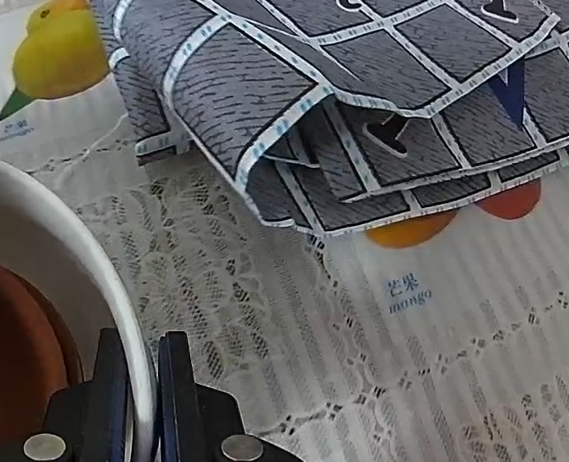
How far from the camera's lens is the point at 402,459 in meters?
0.151

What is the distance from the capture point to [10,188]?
105mm

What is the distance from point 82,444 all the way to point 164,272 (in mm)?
103

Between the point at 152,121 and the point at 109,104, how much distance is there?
4.4cm

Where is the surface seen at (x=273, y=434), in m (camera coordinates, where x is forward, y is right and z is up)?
(0.153, -0.001, -0.062)

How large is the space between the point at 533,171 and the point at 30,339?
184 mm

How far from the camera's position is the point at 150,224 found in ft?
0.598

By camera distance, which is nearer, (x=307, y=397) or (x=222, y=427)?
(x=222, y=427)

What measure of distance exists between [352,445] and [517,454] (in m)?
0.058

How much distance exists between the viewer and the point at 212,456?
7.8cm

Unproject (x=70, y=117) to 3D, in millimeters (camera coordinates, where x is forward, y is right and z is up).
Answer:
(204, -89, 48)

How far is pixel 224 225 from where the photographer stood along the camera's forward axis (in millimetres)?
182

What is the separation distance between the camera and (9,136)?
19.8cm

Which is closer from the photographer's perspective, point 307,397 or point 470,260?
point 307,397

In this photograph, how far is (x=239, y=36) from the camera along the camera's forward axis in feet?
0.451

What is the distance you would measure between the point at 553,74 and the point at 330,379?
0.149 m

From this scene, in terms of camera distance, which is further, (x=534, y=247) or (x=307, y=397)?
(x=534, y=247)

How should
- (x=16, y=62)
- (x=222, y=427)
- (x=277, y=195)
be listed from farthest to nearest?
(x=16, y=62), (x=277, y=195), (x=222, y=427)

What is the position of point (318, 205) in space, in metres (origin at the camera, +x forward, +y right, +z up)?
(0.164, 0.011, 0.008)

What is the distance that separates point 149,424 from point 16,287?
44mm

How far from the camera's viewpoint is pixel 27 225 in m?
0.112

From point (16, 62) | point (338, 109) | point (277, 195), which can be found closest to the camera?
point (277, 195)

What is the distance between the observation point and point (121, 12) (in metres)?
0.163
